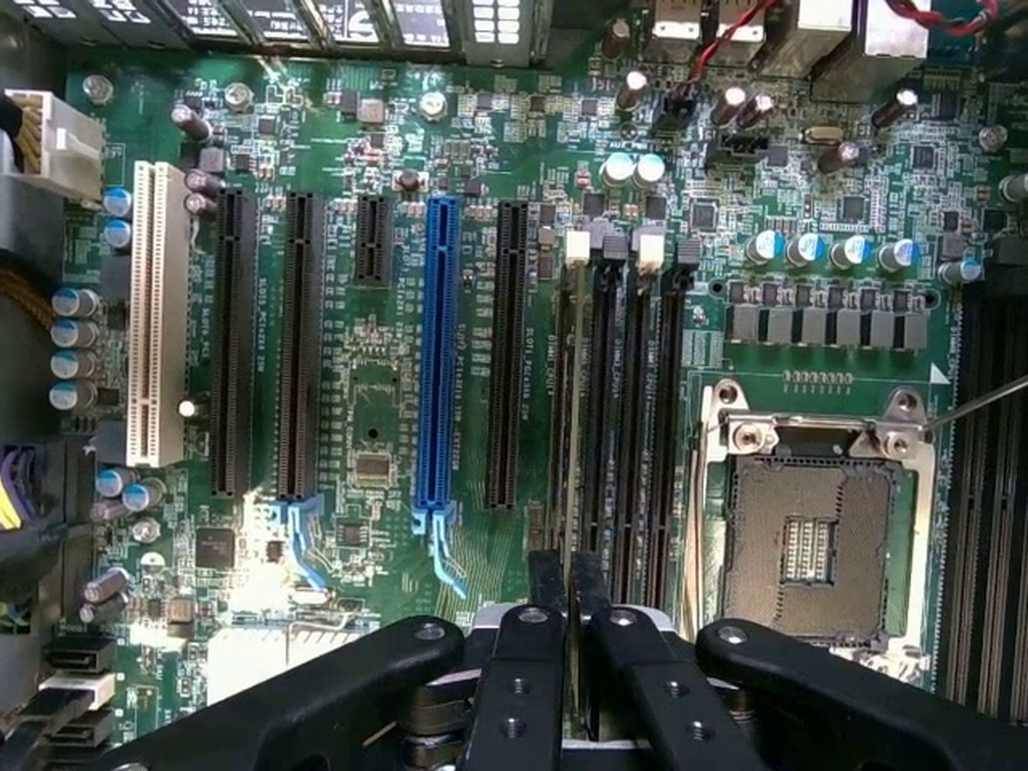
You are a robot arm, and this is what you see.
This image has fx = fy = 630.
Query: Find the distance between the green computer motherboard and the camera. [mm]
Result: Approx. 191 millimetres.
